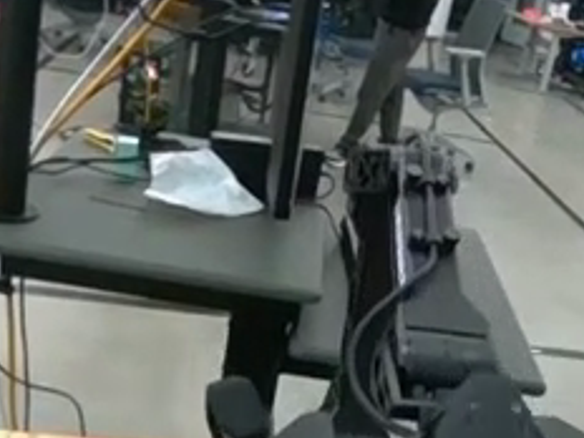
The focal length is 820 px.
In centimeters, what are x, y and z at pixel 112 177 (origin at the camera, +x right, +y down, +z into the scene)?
(-27.2, -6.0, 128.9)

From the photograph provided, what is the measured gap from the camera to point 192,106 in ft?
12.277

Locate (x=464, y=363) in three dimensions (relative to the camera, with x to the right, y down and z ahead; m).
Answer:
(0.103, 0.087, 0.475)

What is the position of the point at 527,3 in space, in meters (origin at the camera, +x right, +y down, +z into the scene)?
(1.746, -1.575, 6.075)

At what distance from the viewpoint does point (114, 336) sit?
2798mm

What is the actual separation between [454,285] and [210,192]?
74.5 centimetres

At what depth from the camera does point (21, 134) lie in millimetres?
1056

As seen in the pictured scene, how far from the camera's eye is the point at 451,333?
494 millimetres

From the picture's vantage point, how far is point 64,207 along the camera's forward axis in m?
1.161

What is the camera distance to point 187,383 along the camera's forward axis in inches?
101.10

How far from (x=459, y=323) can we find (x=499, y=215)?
4.113 metres

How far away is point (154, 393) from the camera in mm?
2495

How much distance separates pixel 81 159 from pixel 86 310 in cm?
171.6

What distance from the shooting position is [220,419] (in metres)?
0.472

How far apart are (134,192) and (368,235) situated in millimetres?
662

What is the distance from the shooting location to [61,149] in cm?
133.9
